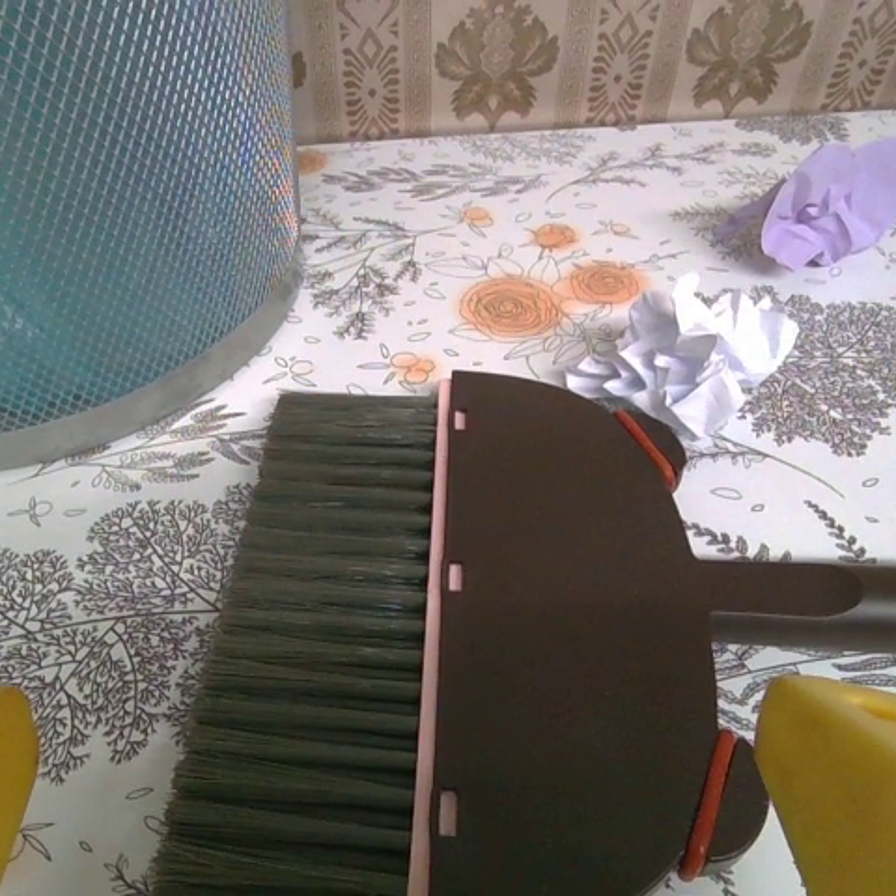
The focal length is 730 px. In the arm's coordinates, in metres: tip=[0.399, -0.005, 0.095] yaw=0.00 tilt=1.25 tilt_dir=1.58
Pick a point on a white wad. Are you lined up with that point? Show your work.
White wad: at (700, 357)
Where the gripper would land if lowered straight down: (406, 865)
Error right in the picture ≈ 0.087 m
Error up in the picture ≈ 0.122 m
Picture right, in the arm's axes = (cos(yaw), sin(yaw)) = (cos(0.00), sin(0.00)) = (1.000, 0.000)
Picture up, in the arm's axes = (-sin(yaw), cos(yaw)) = (0.000, 1.000)
Move = error right × picture right + error up × picture up = 0.087 × (1.000, 0.000) + 0.122 × (0.000, 1.000) = (0.087, 0.122) m
Goal = tip + move = (0.399, -0.005) + (0.087, 0.122) = (0.486, 0.117) m
Distance to move = √(0.087² + 0.122²) = 0.150 m
Lined up (within 0.02 m)? 0.150 ≥ 0.02, so no
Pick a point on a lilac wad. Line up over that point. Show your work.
Lilac wad: at (840, 196)
Where the gripper would land if lowered straight down: (406, 865)
Error right in the picture ≈ 0.169 m
Error up in the picture ≈ 0.215 m
Picture right, in the arm's axes = (cos(yaw), sin(yaw)) = (cos(0.00), sin(0.00)) = (1.000, 0.000)
Picture up, in the arm's axes = (-sin(yaw), cos(yaw)) = (0.000, 1.000)
Move = error right × picture right + error up × picture up = 0.169 × (1.000, 0.000) + 0.215 × (0.000, 1.000) = (0.169, 0.215) m
Goal = tip + move = (0.399, -0.005) + (0.169, 0.215) = (0.568, 0.210) m
Distance to move = √(0.169² + 0.215²) = 0.273 m
Lined up to begin with (within 0.02 m)? 0.273 ≥ 0.02, so no
